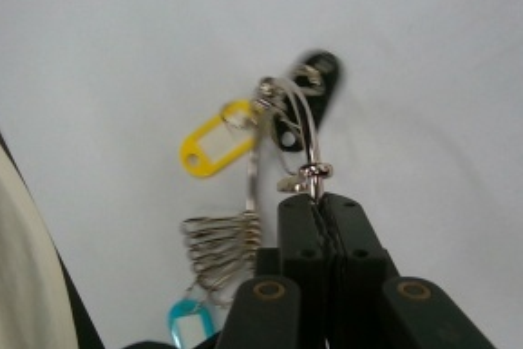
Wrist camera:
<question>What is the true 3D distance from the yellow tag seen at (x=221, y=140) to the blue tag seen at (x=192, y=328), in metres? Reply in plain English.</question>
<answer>It comes to 0.091 m.</answer>
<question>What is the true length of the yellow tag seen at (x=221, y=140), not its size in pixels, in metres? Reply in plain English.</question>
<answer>About 0.042 m, I think.</answer>
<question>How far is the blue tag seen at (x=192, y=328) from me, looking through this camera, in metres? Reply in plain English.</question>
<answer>The camera is 0.185 m from the blue tag seen at (x=192, y=328).</answer>
